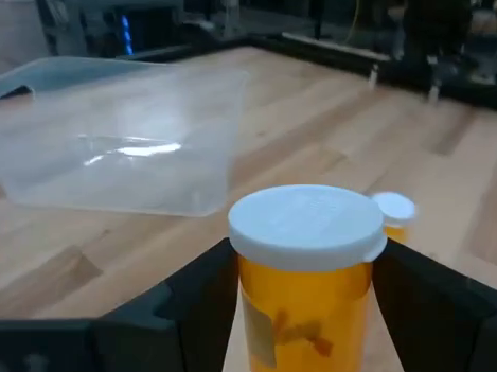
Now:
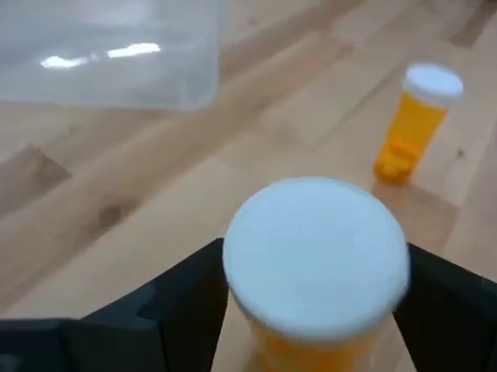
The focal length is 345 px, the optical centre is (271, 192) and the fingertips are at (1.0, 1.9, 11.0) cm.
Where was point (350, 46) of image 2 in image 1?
[342, 156]
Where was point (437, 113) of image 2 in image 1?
[397, 231]
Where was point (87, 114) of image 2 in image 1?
[118, 219]
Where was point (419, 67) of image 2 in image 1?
[384, 193]
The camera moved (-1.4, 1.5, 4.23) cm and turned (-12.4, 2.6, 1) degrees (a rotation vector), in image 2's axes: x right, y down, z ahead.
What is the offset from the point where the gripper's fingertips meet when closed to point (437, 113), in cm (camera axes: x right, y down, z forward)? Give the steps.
In image 1: (397, 231)
Lens distortion: small
With the camera's turn undone = (397, 231) rotated by (12.4, -2.6, -1) degrees = (379, 154)
Disparity in x = 379 - 437 = -58 px
Pixels from centre = 379 - 271 = 108 px
Depth = (focal length × move right - pixels from centre × move ahead) / disparity = (345 × (-1.4) - 108 × 4.23) / (-58) = (-483 - 456.84) / (-58) = -939.84 / (-58) = 16.2 cm
Right of the camera = (x - centre x) × depth / focal length = (437 - 271) × 16.2 / 345 = 7.8 cm
Down from the camera = (y - centre y) × depth / focal length = (113 - 192) × 16.2 / 345 = -3.7 cm
Offset = (right, down, depth) - fingertips = (7.8, -3.7, 16.2) - (1.0, 1.9, 11.0) = (6.8, -5.6, 5.2) cm
Between the fingers? no
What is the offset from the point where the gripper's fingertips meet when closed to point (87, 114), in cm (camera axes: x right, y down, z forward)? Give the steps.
In image 1: (118, 219)
Lens distortion: small
With the camera's turn undone = (118, 219) rotated by (12.4, -2.6, -1) degrees = (98, 147)
Disparity in y = 147 - 114 = 33 px
Pixels from centre = 147 - 192 = -45 px
Depth = (focal length × move down - pixels from centre × move ahead) / disparity = (345 × 1.5 - (-45) × 4.23) / 33 = (517.5 - (-190.35)) / 33 = 707.85 / 33 = 21.4 cm
Right of the camera = (x - centre x) × depth / focal length = (87 - 271) × 21.4 / 345 = -11.4 cm
Down from the camera = (y - centre y) × depth / focal length = (114 - 192) × 21.4 / 345 = -4.8 cm
Offset = (right, down, depth) - fingertips = (-11.4, -4.8, 21.4) - (1.0, 1.9, 11.0) = (-12.4, -6.7, 10.4) cm
Between the fingers? no
